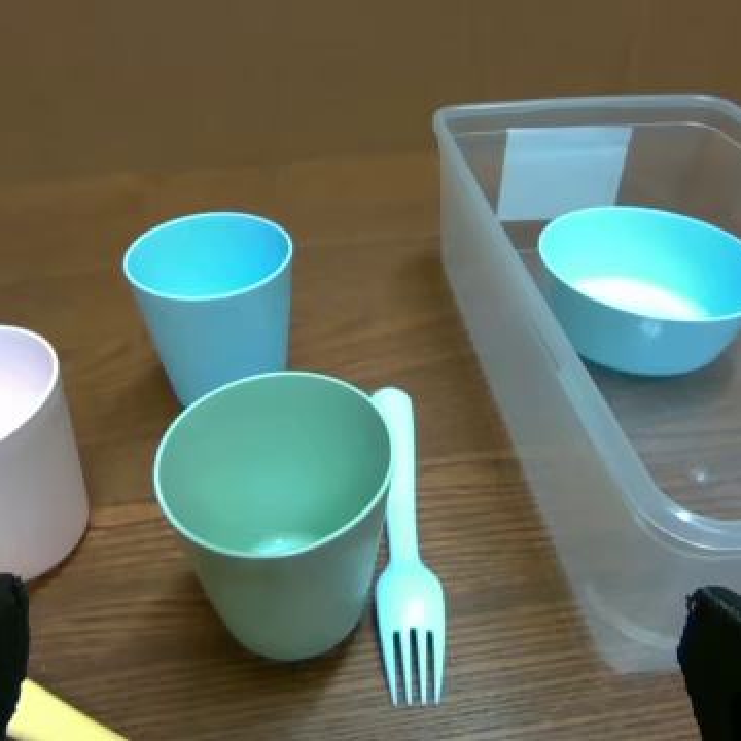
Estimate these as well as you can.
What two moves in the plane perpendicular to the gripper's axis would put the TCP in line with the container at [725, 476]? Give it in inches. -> 6.7 in to the right / 4.2 in down
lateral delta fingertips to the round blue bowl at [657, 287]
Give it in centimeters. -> 17.6 cm to the right
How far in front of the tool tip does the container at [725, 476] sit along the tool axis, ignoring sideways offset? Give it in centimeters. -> 18.6 cm
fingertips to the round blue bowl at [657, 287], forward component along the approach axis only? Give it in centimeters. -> 30.7 cm
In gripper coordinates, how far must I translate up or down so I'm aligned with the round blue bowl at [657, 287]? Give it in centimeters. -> 5.6 cm down
